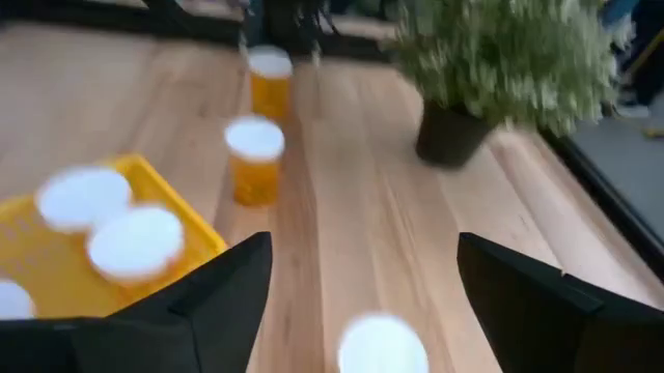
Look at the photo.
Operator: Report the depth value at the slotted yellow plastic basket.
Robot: Around 22.8cm
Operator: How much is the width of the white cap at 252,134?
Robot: Around 4.4cm
